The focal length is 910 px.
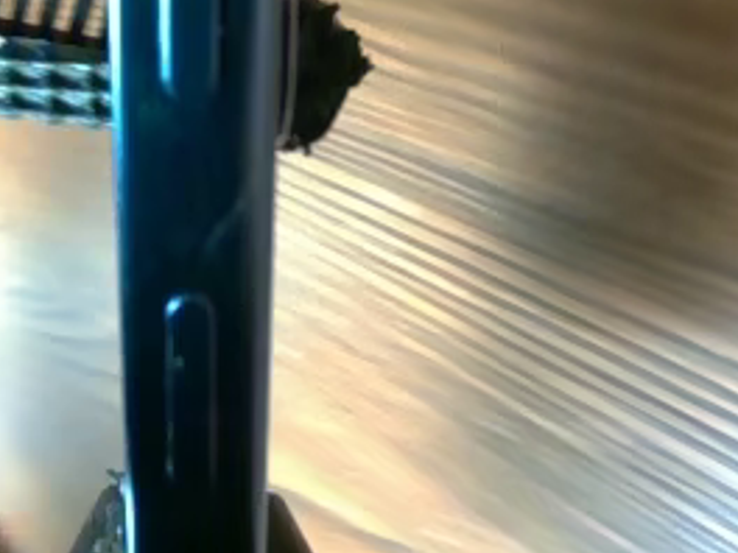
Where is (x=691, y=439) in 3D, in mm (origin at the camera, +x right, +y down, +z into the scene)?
(49, 25, 152)

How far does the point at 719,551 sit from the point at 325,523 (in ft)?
0.33

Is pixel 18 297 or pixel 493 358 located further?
pixel 18 297

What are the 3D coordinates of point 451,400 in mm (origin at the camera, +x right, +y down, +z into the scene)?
(16, 25, 189)

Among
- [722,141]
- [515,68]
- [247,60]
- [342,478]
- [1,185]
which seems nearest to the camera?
[247,60]

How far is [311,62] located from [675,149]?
0.06m

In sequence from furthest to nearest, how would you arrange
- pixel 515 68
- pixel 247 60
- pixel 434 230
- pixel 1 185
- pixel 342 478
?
1. pixel 1 185
2. pixel 342 478
3. pixel 434 230
4. pixel 515 68
5. pixel 247 60

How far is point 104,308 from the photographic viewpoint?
0.974ft

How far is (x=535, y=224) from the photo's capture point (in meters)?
0.16

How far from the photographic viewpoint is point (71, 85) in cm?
11.1

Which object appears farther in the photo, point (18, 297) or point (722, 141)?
point (18, 297)

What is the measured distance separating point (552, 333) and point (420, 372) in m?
0.04

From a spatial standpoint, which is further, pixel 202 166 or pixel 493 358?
pixel 493 358

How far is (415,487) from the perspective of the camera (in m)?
0.20

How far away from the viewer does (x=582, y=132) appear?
152mm

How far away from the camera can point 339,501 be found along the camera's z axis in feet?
0.73

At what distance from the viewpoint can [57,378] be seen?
34.4 cm

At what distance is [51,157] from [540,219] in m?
0.20

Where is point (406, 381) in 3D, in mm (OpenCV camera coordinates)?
(7, 22, 196)

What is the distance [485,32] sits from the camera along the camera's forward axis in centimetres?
16.0

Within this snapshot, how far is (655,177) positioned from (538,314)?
34 millimetres

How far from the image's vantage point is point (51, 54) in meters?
0.11

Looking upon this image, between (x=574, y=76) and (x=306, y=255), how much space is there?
8.2 cm
